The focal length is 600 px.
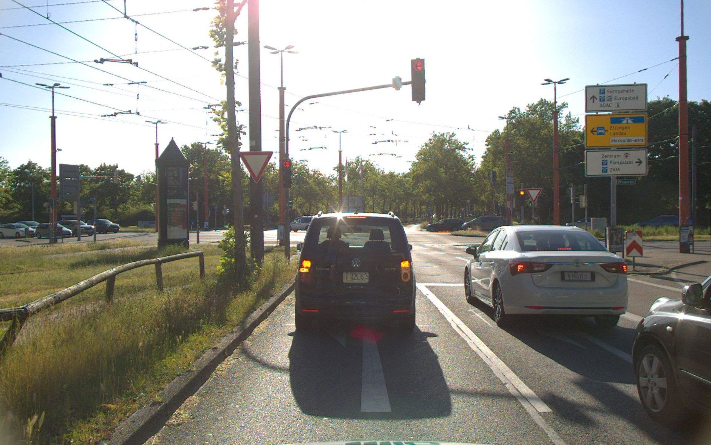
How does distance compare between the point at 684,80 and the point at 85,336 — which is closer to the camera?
the point at 85,336

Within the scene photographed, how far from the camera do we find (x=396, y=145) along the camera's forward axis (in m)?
36.4

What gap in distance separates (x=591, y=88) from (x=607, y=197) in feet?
166

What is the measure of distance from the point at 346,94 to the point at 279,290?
7.81 meters

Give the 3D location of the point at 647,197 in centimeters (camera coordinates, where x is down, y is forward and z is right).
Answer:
(-227, 6597, 3161)

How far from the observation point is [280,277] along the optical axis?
13468mm

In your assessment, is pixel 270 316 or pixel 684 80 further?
pixel 684 80

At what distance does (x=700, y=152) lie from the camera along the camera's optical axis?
61.1m

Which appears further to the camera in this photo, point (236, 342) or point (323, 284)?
point (323, 284)

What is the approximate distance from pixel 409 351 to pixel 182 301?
3230mm

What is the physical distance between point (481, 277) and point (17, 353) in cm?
766

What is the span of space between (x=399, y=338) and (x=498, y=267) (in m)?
2.20

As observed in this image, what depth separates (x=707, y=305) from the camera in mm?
4304

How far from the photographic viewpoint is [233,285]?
1148 cm

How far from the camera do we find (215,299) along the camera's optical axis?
9.50 m

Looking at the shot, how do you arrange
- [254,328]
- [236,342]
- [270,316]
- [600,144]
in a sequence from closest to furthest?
[236,342], [254,328], [270,316], [600,144]

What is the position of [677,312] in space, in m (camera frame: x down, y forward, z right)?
(0.70, 4.65, 2.46)

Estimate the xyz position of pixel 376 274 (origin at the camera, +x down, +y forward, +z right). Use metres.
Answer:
(0.72, 8.07, 0.21)

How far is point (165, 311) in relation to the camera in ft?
24.7

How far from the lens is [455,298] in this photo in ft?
39.6

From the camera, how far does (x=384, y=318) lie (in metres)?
8.27

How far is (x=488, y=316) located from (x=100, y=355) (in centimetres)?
616

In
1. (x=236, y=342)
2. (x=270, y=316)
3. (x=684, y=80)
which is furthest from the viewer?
(x=684, y=80)
